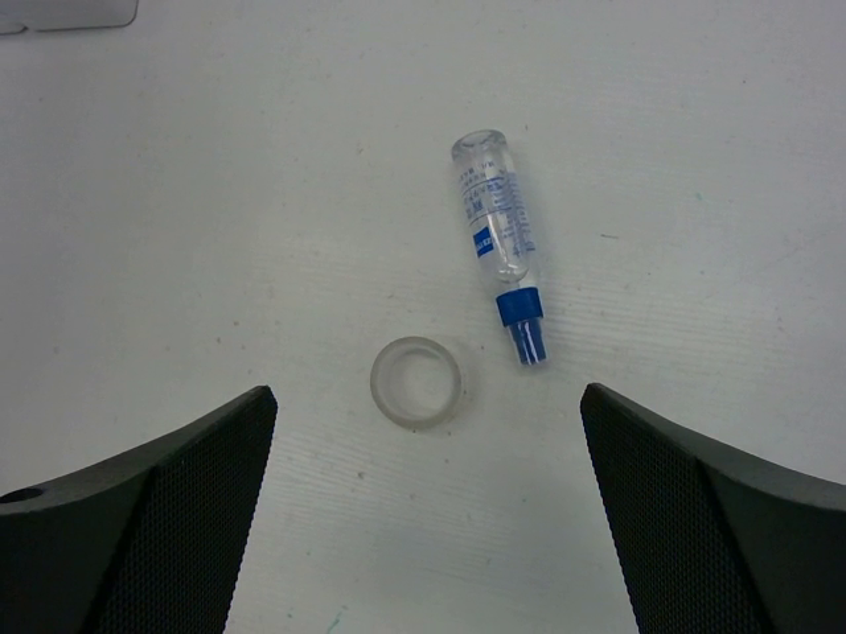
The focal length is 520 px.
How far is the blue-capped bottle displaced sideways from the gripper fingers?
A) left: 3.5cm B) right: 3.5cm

B

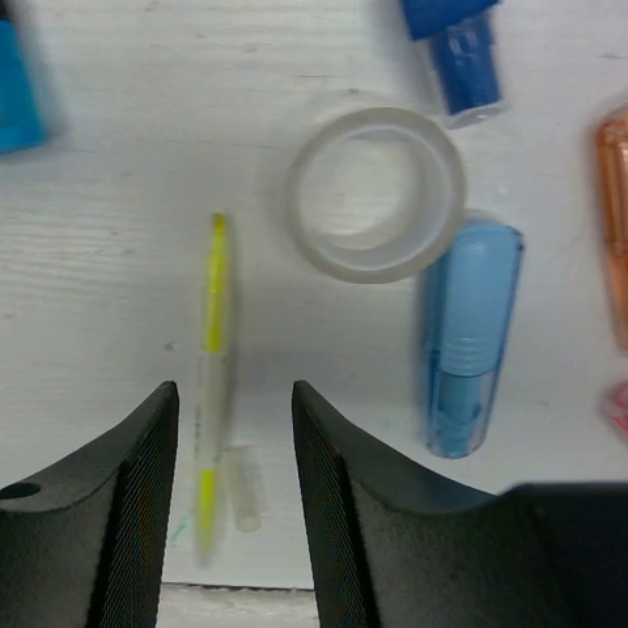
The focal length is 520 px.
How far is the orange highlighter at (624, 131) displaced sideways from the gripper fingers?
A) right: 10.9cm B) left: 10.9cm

A

